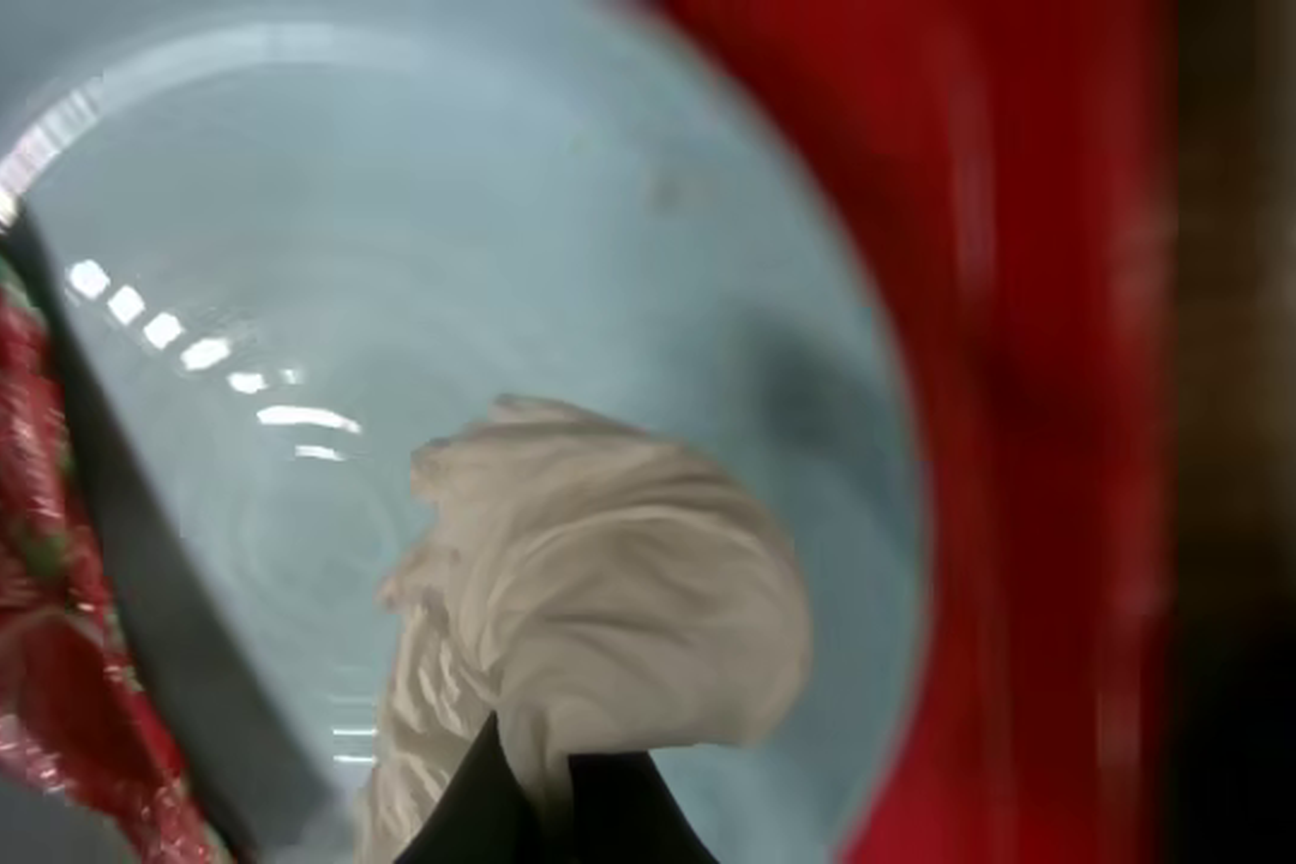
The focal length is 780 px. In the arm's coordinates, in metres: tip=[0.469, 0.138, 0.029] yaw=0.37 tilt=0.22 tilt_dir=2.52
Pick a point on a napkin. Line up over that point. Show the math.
Napkin: pixel (601, 598)
Spot straight below the gripper: (584, 584)
Error right in the image ≈ 0.005 m
Error up in the image ≈ 0.010 m
Image right, in the arm's axes = (cos(yaw), sin(yaw)) = (cos(0.37), sin(0.37)) = (0.932, 0.362)
Image up, in the arm's axes = (-sin(yaw), cos(yaw)) = (-0.362, 0.932)
Move = error right * image right + error up * image up = 0.005 * (0.932, 0.362) + 0.010 * (-0.362, 0.932) = (0.001, 0.011) m
Goal = tip + move = (0.469, 0.138) + (0.001, 0.011) = (0.470, 0.149) m
Length of the move = sqrt(0.001^2 + 0.011^2) = 0.011 m
Lined up to begin with (within 0.02 m)? 0.011 < 0.02, so yes
